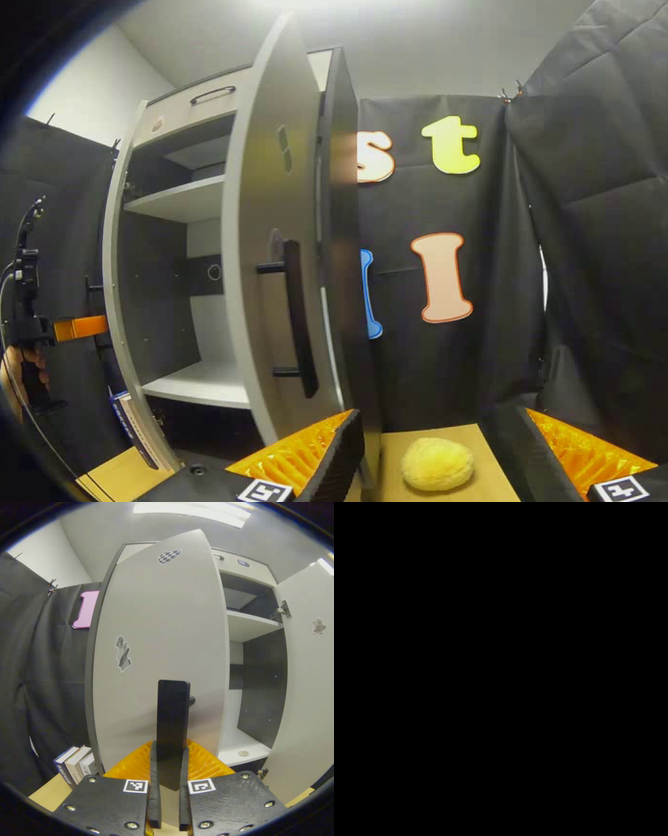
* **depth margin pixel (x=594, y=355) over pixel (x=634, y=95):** 18.5 centimeters
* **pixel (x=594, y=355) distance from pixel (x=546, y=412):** 31.3 centimeters
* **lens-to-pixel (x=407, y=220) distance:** 98.6 centimeters
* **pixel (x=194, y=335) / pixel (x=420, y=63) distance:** 145.4 centimeters
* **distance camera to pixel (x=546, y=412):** 66.4 centimeters
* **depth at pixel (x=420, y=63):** 114.2 centimeters
